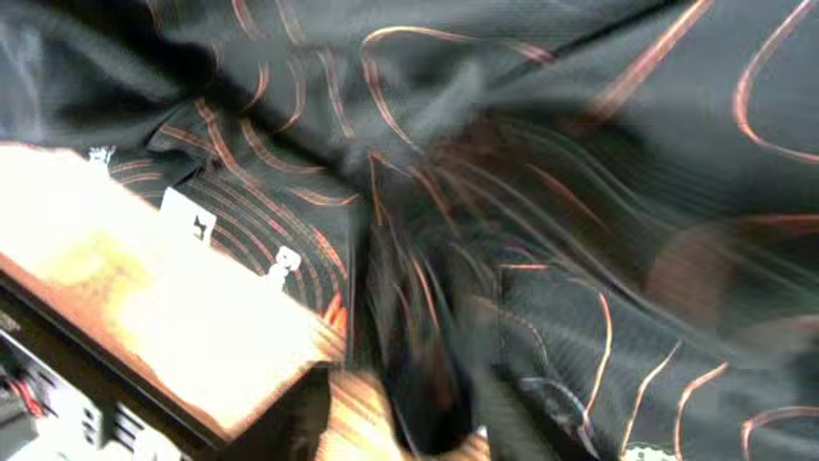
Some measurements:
Query: Would the hand remain short of the white logo at column 288, row 260 following a 3 centimeters forward move along its axis?
Result: Yes
Query: Give the lateral move that would center the gripper on the white logo at column 288, row 260. Tell me briefly.
Result: Maybe 4.8 centimeters left.
